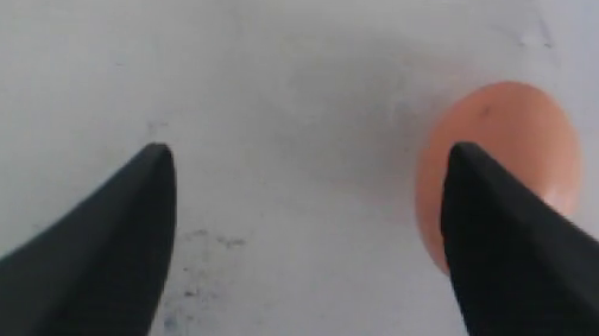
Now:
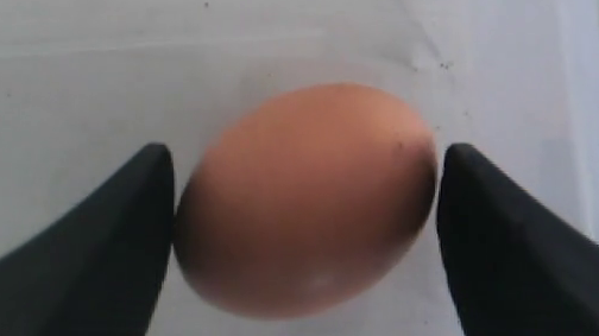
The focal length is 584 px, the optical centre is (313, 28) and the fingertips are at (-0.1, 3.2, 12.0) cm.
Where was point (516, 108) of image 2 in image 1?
out of view
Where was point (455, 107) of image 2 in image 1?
[550, 78]
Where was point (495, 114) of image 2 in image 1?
[581, 90]
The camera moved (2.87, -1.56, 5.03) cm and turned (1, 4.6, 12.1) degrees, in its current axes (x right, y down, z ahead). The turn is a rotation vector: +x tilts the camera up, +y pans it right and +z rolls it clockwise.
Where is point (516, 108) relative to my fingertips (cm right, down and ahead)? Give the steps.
In image 1: out of view, so can't triangulate
Depth by eye ≈ 15.0 cm
Right of the camera = (x - centre x) · depth / focal length = (516 - 313) · 15.0 / 584 = 5.2 cm
Down from the camera = (y - centre y) · depth / focal length = (108 - 28) · 15.0 / 584 = 2.1 cm
From the fingertips = (right, down, depth) - fingertips = (5.2, 2.1, 15.0) - (-0.1, 3.2, 12.0) = (5.3, -1.1, 3.0) cm
Is that point where the fingertips would close? no
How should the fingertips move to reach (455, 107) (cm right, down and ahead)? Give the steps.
In image 1: (550, 78)
Lens distortion: small
Corrected for the turn = (550, 78) rotated by (-1, -4.6, -12.1) degrees = (504, 42)
Parallax in y = 42 - 107 = -65 px
Pixels from centre = 42 - 28 = 14 px
Depth = (focal length · move down - pixels from centre · move ahead) / parallax = (584 · (-1.56) - 14 · 5.03) / (-65) = (-911.04 - 70.42) / (-65) = -981.46 / (-65) = 15.1 cm
Right of the camera = (x - centre x) · depth / focal length = (455 - 313) · 15.1 / 584 = 3.7 cm
Down from the camera = (y - centre y) · depth / focal length = (107 - 28) · 15.1 / 584 = 2.0 cm
From the fingertips = (right, down, depth) - fingertips = (3.7, 2.0, 15.1) - (-0.1, 3.2, 12.0) = (3.8, -1.2, 3.1) cm
Is that point where the fingertips would close? no
